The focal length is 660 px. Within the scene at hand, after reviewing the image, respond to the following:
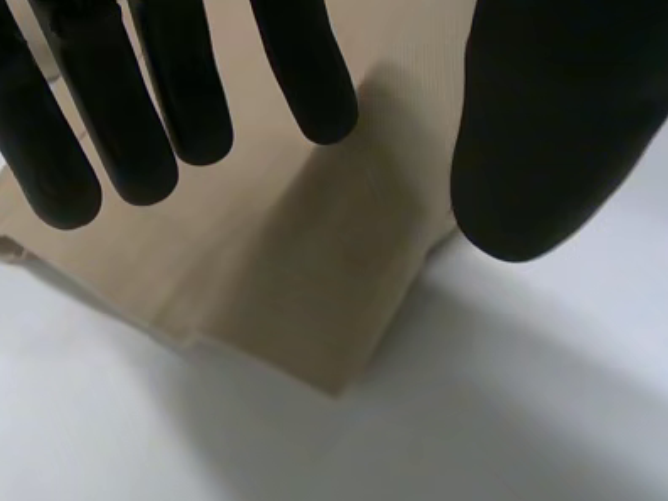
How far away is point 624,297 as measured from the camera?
185 mm

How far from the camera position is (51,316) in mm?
256

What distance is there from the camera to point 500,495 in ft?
0.524

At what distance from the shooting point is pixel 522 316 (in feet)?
0.611

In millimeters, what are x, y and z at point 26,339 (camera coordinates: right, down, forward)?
(-123, 36, 253)

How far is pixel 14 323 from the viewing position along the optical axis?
26.3 cm

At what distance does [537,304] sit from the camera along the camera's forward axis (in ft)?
0.616

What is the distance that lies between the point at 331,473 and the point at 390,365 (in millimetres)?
35

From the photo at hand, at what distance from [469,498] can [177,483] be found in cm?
8.2

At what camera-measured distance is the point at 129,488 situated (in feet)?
0.633

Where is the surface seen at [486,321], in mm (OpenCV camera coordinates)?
(41, 19, 188)

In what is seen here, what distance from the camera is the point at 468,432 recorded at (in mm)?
173

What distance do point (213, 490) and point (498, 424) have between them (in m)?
0.079

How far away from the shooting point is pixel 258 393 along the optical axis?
7.76 inches

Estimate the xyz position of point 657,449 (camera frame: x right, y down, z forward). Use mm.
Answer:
(74, 46, 161)
